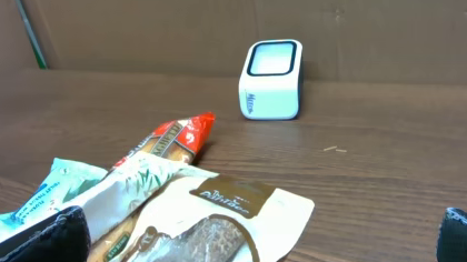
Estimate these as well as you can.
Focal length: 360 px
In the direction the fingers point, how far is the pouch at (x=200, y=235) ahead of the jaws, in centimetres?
15.9 cm ahead.
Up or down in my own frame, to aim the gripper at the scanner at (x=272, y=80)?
It's down.
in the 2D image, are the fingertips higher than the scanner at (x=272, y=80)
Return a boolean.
False.
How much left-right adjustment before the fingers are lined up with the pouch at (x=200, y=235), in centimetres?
Just about 5.3 cm left.
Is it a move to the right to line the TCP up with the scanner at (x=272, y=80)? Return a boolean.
true
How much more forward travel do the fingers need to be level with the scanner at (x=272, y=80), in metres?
Roughly 0.416 m.
